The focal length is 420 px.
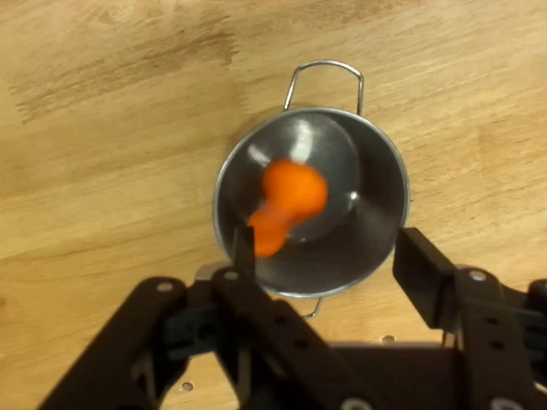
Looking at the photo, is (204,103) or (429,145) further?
(429,145)

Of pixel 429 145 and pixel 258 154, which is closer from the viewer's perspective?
pixel 258 154

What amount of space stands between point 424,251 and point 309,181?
9.0cm

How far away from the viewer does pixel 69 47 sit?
233mm

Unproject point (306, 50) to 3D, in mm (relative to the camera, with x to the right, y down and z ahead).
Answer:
(19, -89, 244)

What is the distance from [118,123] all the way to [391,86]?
166 millimetres

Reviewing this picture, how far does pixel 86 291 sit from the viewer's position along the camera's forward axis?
293mm

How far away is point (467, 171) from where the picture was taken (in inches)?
10.99

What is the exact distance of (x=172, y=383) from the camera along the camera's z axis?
0.113 meters

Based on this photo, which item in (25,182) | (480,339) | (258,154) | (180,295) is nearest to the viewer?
(480,339)

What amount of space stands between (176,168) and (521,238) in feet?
0.792

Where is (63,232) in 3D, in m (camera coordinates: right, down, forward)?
(-0.141, 0.018, 0.274)

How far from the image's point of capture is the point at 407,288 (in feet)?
0.522

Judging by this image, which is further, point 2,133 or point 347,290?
point 347,290

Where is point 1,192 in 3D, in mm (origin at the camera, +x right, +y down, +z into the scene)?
(-175, -8, 260)

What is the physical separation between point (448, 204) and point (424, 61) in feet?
0.315

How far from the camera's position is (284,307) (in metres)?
0.100

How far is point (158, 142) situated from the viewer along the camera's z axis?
25.6 centimetres

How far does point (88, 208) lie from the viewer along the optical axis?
26.9cm

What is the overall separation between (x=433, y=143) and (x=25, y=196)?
26.4 centimetres

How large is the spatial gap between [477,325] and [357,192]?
0.163 m

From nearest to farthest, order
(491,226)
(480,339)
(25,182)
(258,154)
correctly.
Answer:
(480,339), (258,154), (25,182), (491,226)

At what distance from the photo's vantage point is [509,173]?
0.282 metres
